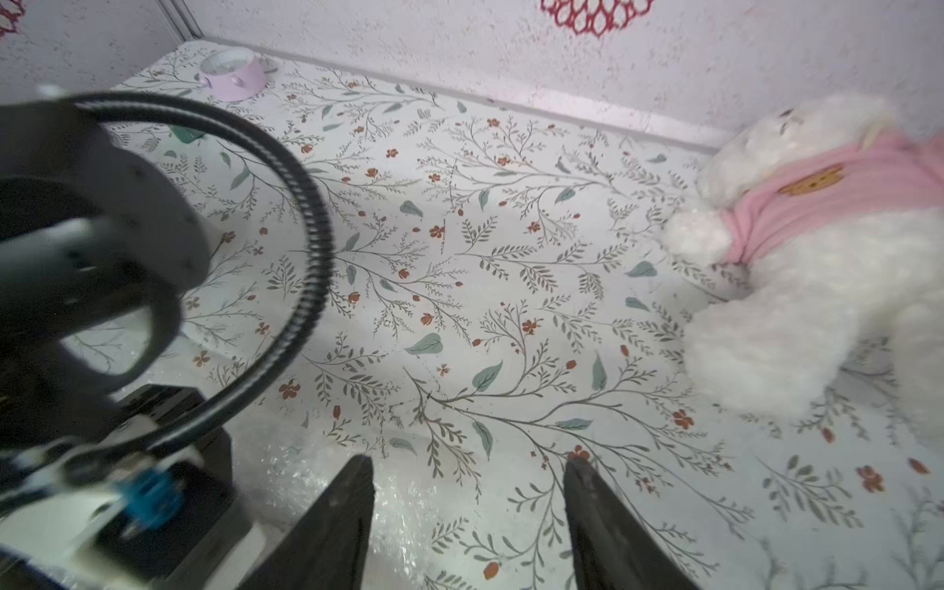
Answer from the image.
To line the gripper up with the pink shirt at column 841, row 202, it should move 29.4 centimeters right and 2.9 centimeters up.
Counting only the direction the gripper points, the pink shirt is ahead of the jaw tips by 20.2 centimeters.
